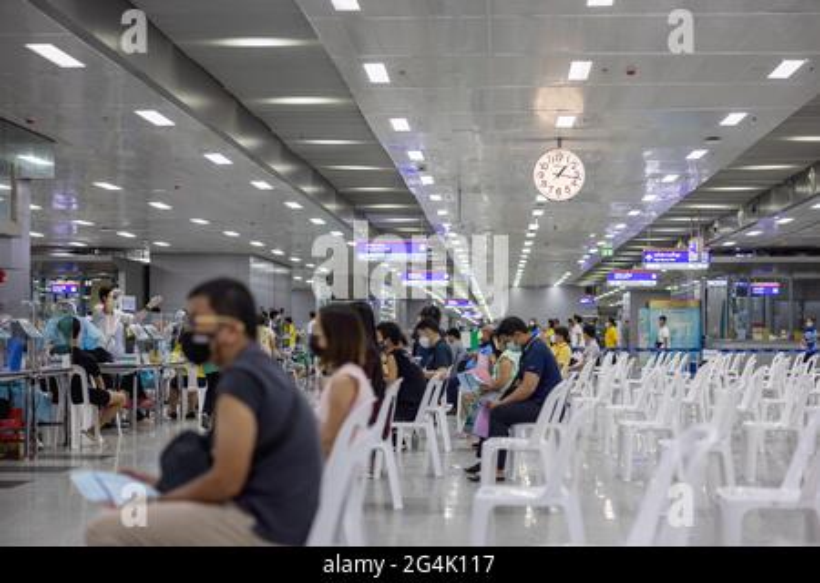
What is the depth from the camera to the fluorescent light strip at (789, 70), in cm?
982.8
